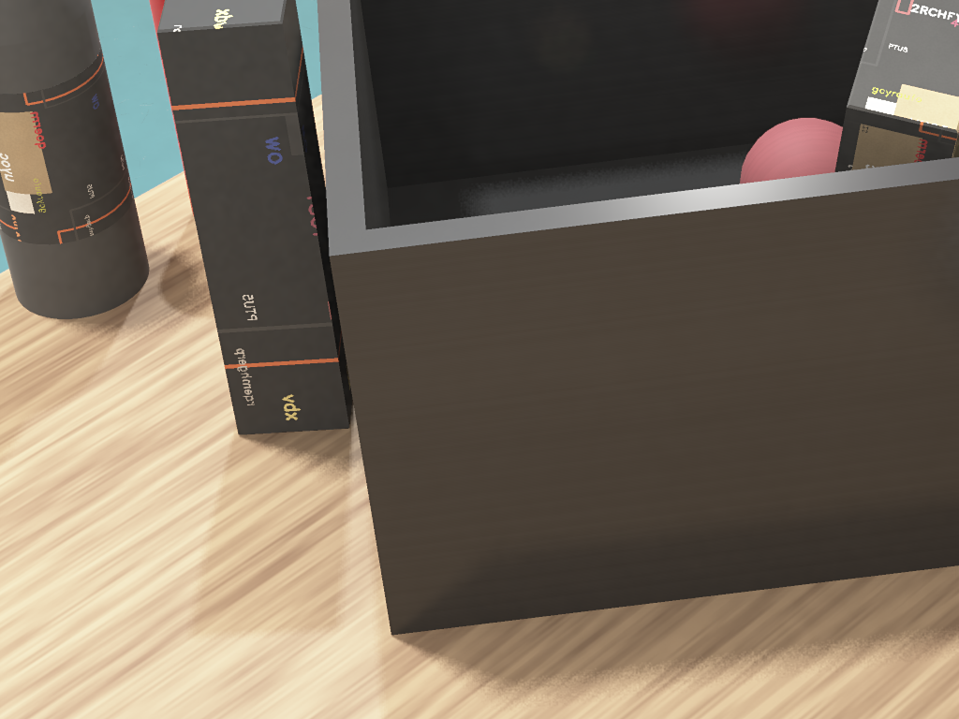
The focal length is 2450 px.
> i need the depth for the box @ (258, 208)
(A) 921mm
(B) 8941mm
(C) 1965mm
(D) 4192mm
(A) 921mm
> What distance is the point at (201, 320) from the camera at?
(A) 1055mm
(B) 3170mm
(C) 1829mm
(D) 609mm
(A) 1055mm
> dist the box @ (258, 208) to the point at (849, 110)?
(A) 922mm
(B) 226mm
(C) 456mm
(B) 226mm
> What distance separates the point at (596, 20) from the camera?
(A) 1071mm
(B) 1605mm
(A) 1071mm
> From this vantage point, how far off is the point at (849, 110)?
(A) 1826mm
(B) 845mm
(B) 845mm
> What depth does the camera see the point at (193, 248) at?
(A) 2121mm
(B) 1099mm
(B) 1099mm
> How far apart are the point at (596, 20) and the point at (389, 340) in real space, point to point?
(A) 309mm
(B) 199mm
(A) 309mm
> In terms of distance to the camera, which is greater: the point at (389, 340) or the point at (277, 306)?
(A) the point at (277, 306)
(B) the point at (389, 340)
(A) the point at (277, 306)
